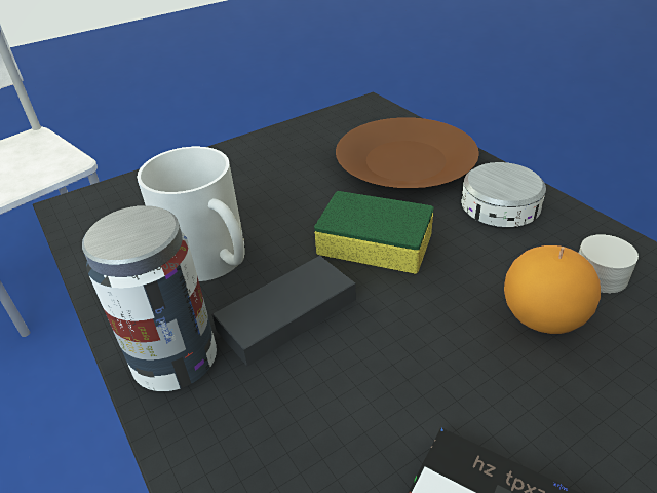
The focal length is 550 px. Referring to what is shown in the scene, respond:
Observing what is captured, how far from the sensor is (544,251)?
0.45 meters

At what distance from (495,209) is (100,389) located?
1.40 metres

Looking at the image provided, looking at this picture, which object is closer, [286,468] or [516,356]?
[286,468]

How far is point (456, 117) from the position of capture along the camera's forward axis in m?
2.82

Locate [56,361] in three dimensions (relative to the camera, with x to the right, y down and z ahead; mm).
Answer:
(-836, 353, 1686)

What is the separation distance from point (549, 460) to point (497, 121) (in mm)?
2605

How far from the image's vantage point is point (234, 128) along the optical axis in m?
2.85

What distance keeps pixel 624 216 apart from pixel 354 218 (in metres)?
1.92

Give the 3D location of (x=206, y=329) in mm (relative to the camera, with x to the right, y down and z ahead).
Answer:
(-96, 65, 432)

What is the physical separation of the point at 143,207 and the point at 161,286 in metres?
0.07

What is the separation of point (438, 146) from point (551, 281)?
12.91 inches

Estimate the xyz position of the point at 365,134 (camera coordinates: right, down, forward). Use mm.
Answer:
(50, -150, 729)

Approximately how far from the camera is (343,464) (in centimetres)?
38.2

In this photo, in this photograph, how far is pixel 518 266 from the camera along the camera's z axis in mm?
448

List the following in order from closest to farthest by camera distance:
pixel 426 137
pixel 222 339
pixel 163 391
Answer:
pixel 163 391 < pixel 222 339 < pixel 426 137

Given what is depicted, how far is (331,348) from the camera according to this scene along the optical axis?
1.522ft

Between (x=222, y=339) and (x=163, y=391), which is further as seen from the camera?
(x=222, y=339)

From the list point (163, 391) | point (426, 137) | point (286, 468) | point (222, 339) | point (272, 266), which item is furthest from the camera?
point (426, 137)

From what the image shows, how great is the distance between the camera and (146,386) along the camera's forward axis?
432 mm

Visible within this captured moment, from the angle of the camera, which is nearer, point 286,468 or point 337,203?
point 286,468

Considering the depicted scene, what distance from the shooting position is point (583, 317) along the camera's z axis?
43.0 centimetres

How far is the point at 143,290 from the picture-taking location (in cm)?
36.4

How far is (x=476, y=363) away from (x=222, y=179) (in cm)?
27.0
